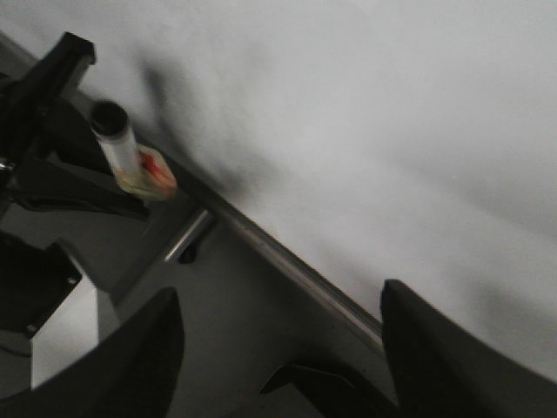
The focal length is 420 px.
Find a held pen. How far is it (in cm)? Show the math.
Location: (117, 144)
Opposite edges: (91, 110), (163, 200)
Apparent span = √((163 - 91)² + (200 - 110)²) = 115 px
Real span ≈ 6.5 cm
Distance = focal length · real span / apparent span = 420 · 6.5 / 115 = 23.7 cm
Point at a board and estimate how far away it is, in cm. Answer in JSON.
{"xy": [365, 114], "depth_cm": 20.2}
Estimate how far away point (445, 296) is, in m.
0.203
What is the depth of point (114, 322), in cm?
51.5
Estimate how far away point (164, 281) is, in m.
1.422
